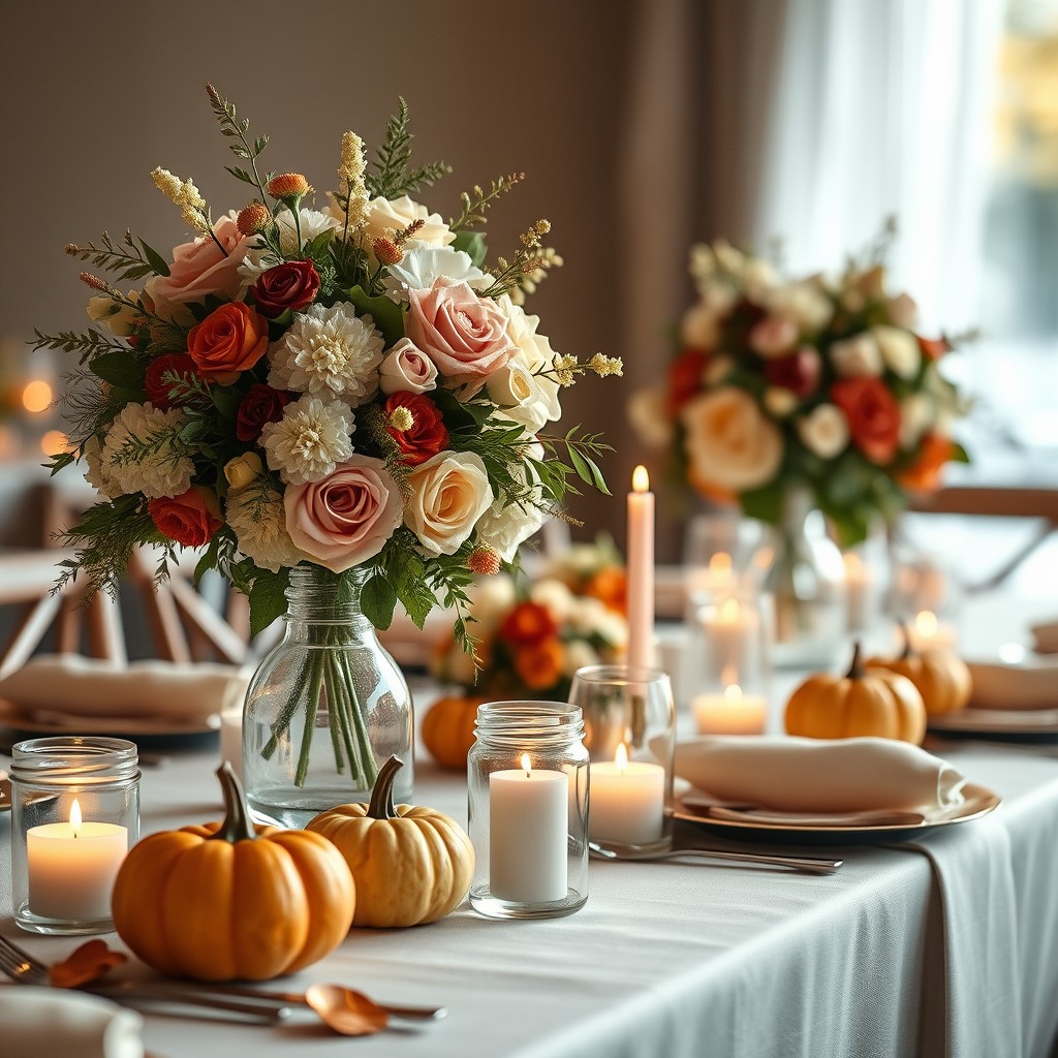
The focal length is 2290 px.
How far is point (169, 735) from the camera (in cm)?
194.7
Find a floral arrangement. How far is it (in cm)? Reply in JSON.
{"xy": [323, 386], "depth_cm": 147.3}
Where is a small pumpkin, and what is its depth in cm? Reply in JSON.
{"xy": [231, 897], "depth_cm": 131.7}
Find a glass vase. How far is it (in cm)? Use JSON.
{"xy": [322, 708], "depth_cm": 156.8}
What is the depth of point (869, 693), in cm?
191.4
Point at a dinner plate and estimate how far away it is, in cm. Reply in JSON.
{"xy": [844, 831], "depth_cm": 160.2}
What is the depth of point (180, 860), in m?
1.32
